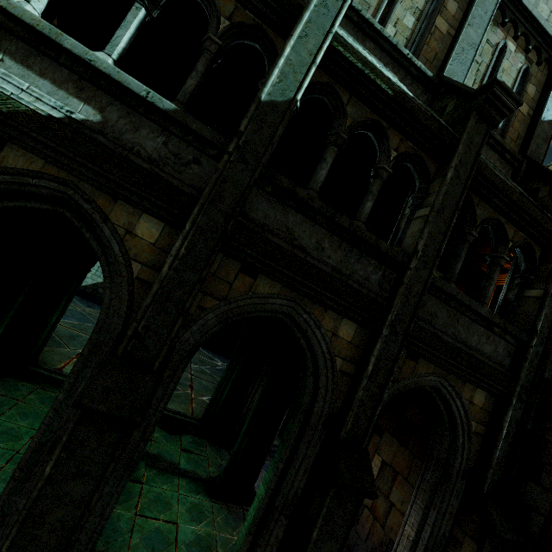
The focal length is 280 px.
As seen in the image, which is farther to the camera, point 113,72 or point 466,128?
point 466,128

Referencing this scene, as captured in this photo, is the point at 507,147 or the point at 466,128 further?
the point at 507,147

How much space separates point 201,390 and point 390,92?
1196 centimetres

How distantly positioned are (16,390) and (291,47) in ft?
30.7

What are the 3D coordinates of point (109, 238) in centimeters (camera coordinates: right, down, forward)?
(-204, -46, 339)

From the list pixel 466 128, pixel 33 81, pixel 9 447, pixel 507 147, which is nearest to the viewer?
pixel 33 81

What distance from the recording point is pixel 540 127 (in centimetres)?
730

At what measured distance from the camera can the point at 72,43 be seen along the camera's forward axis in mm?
3086

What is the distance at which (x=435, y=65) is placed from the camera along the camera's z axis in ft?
21.5

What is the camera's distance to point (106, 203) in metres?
3.34

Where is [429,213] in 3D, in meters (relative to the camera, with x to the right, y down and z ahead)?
(2.51, -1.02, 4.52)

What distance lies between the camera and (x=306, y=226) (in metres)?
4.11

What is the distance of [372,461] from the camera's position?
7.38m

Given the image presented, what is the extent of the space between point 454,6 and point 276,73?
6.55 meters

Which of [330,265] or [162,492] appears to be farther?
[162,492]

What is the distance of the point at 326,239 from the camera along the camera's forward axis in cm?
421

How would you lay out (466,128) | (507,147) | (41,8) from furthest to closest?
(507,147) > (466,128) > (41,8)

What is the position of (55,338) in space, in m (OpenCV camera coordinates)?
(-8.10, 2.30, 10.14)

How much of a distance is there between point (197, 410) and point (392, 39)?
11.9m

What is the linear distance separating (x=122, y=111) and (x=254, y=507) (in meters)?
5.87

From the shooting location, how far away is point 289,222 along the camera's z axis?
4.03 meters

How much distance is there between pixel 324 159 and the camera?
4410 mm

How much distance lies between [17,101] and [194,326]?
308cm
